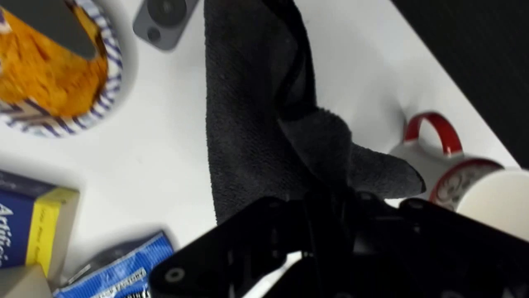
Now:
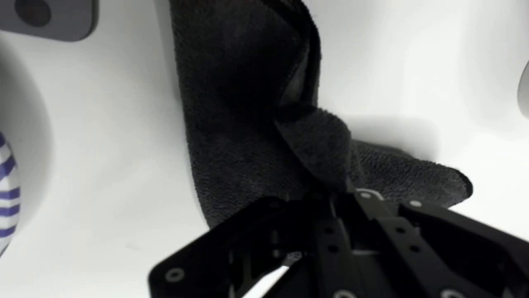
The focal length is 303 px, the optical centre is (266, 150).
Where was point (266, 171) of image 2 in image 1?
moved
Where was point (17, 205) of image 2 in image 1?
[110, 108]
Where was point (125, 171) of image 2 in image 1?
[157, 118]
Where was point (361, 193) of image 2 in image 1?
on the gripper
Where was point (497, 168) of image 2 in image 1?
hidden
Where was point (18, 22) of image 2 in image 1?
[146, 40]
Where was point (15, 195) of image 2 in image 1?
[112, 103]
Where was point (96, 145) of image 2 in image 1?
[150, 100]
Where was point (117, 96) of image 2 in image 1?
[169, 82]
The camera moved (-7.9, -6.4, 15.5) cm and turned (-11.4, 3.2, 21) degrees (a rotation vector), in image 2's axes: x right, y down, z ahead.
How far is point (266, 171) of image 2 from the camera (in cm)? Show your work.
Same point in image 1: it moved, so can't triangulate
Depth by eye ≈ 17.6 cm
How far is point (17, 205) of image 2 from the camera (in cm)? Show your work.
Same point in image 1: (110, 108)
Lens distortion: small
Corrected for the turn = (110, 108) rotated by (11.4, -3.2, -21) degrees = (67, 110)
Parallax in y = 110 − 205 = -95 px
Pixels from centre = 110 − 150 = -40 px
Depth = (focal length × move down − pixels from centre × move ahead) / parallax = (303 × (-6.4) − (-40) × 15.5) / (-95) = (-1939.2 − (-620)) / (-95) = -1319.2 / (-95) = 13.9 cm
